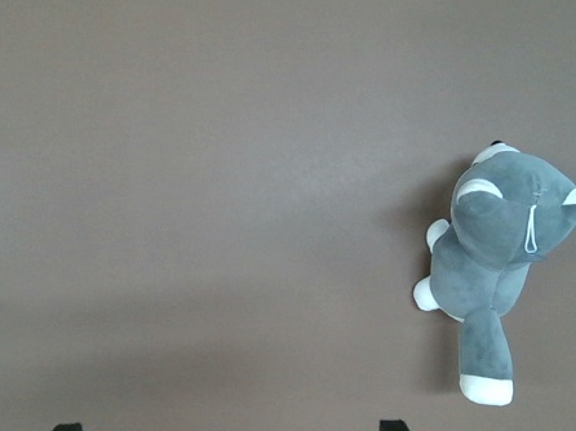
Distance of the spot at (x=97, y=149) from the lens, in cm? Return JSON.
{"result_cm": 60.0}
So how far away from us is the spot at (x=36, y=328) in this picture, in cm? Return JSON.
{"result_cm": 59.2}
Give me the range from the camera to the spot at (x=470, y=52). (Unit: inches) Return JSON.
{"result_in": 24.7}
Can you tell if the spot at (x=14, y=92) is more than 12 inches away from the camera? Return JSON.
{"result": true}
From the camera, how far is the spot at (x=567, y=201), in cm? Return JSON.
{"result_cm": 47.6}
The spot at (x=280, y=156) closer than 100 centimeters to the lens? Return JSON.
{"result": true}
